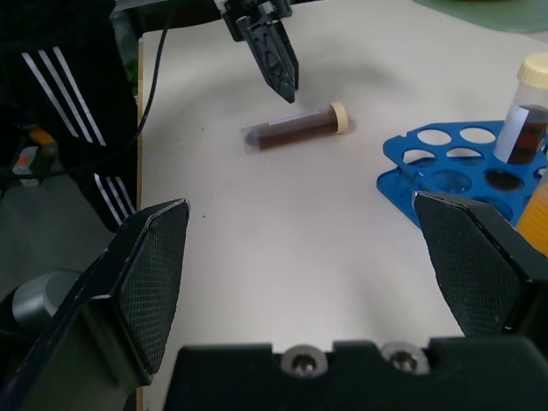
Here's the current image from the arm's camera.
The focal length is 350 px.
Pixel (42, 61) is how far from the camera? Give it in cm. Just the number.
61.2

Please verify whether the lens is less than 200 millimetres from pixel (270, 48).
no

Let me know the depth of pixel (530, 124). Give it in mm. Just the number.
242

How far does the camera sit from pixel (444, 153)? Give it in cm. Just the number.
28.7

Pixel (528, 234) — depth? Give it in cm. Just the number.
20.2

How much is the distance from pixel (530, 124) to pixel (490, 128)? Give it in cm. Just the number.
6.2

